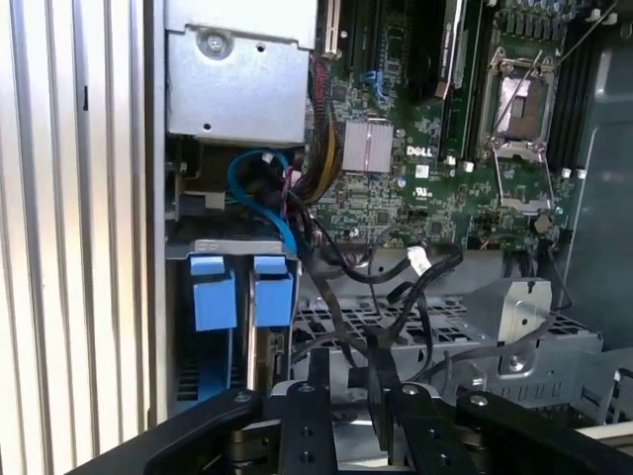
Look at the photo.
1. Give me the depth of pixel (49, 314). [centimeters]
33.1
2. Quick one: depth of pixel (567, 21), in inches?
14.3
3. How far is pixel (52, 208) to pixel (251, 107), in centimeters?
23.3
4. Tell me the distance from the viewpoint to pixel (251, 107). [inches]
7.1
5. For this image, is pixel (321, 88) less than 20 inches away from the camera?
yes
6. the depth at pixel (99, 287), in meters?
0.338
